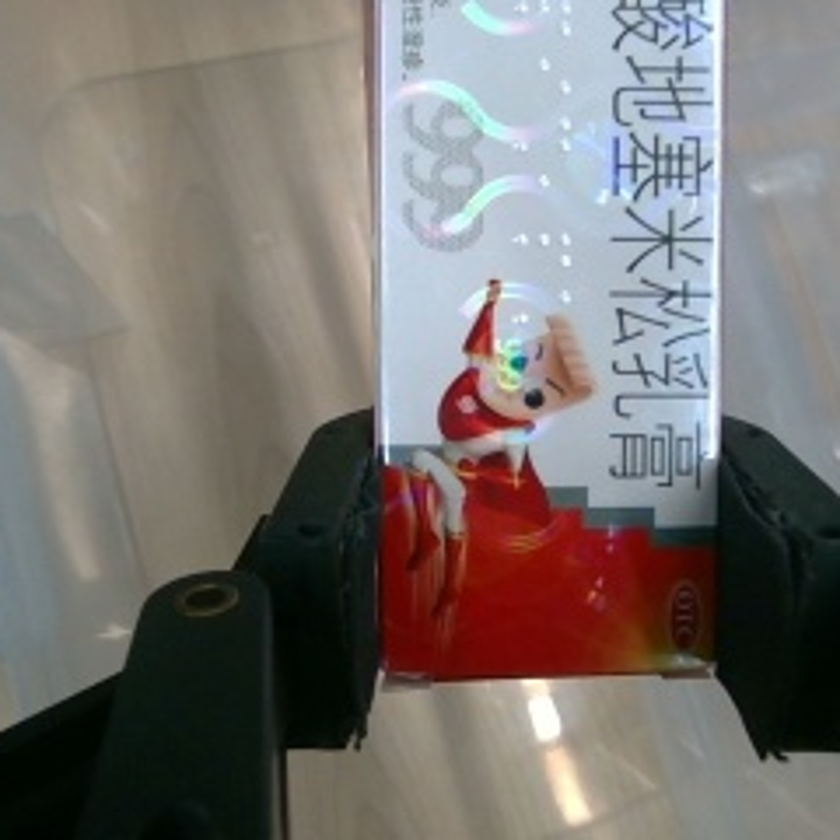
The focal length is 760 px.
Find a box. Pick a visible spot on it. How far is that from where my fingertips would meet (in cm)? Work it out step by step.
Where the fingertips would meet: at (528, 463), depth ≈ 11.2 cm
Box: at (547, 99), depth ≈ 8.9 cm
Forward = object depth - fingertip depth = 8.9 - 11.2 = -2.3 cm
Right of the fingertips ≈ 0.1 cm
Down from the fingertips ≈ -4.4 cm
Straight-line distance = √(forward² + right² + down²) = √((-2.3)² + 0.1² + (-4.4)²) = 5.0 cm
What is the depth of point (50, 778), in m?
0.064
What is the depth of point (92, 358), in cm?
26.3
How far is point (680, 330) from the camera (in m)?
0.090
